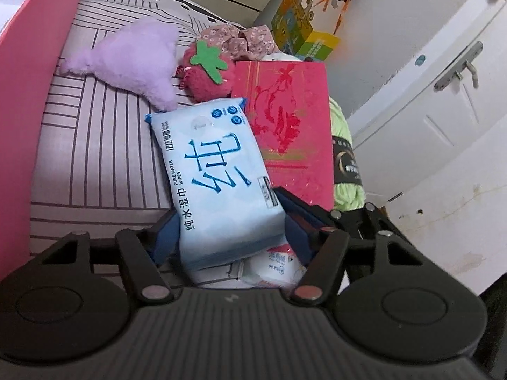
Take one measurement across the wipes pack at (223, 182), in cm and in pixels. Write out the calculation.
Actual size ≈ 6.1 cm
Opposite edges: (171, 195), (266, 172)
Size in the image = √((266 - 171)² + (195 - 172)²) = 98 px
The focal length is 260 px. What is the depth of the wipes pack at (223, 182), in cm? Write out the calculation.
Depth = focal length · actual size / size in the image = 260 · 6.1 / 98 = 16.2 cm
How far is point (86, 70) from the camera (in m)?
0.181
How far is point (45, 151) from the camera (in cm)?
14.4
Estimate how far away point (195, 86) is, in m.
0.222
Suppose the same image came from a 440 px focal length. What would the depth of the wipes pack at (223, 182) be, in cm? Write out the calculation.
Depth = focal length · actual size / size in the image = 440 · 6.1 / 98 = 27.4 cm
